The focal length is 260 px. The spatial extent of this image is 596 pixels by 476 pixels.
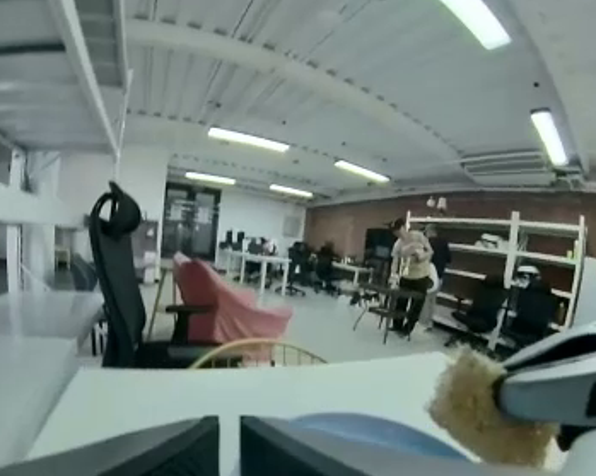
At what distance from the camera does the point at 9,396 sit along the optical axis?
0.236 metres

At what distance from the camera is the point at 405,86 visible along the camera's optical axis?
9.384 feet

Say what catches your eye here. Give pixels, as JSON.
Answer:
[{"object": "sponge", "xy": [475, 405]}, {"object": "blue plate", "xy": [371, 437]}]

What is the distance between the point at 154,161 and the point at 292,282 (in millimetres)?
3750

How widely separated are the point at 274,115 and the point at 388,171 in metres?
2.874

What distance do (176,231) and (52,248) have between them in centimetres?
374.8

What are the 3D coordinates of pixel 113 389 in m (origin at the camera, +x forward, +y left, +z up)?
(0.247, 0.241, -0.199)

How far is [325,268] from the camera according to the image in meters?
5.501

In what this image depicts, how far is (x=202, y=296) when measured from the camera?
1.312 meters

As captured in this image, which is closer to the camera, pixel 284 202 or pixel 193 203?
pixel 193 203

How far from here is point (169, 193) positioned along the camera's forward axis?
15.842ft

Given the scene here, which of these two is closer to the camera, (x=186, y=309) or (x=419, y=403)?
(x=419, y=403)

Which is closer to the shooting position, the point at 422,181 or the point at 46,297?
the point at 46,297

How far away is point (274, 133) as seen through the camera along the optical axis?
4.420 metres

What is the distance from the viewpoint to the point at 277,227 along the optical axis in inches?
219.30

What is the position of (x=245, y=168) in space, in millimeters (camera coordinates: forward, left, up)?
(5531, 1085, 1526)

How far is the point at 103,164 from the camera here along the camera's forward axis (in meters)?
3.936

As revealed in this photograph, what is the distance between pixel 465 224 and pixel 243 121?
4116 millimetres
